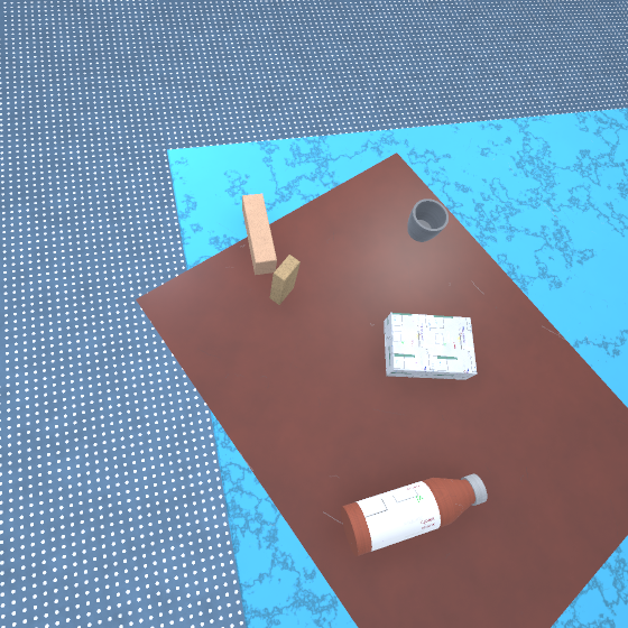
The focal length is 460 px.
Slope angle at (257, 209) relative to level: 0 deg
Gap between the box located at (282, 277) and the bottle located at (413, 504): 24 cm
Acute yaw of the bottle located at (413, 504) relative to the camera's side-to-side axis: 16 deg
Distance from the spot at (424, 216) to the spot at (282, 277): 25 cm
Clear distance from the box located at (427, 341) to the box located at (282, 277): 12 cm
